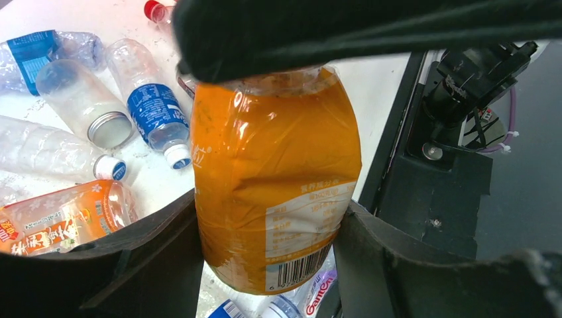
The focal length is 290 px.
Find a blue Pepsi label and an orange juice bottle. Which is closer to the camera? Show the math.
Blue Pepsi label: pixel (153, 105), depth ≈ 36.8 cm
Orange juice bottle: pixel (276, 150), depth ≈ 8.0 cm
Comparison: 8.0 < 36.8
Closer: orange juice bottle
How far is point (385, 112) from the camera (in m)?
0.455
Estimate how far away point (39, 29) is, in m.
0.493
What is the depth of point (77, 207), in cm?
29.8
